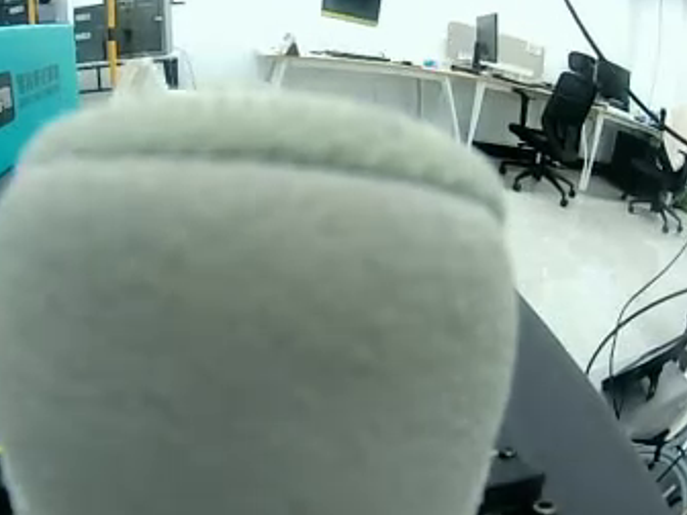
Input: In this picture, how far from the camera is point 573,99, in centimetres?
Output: Maybe 239.1 cm.
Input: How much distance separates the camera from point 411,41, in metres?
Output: Somewhere near 2.984 m.
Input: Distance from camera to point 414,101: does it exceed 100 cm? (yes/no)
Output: Yes
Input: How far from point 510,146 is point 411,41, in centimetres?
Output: Best guess: 120.7 cm.
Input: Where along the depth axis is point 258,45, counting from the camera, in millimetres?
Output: It's 2739 mm away.
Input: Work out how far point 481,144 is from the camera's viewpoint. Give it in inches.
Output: Approximately 134.8 in.
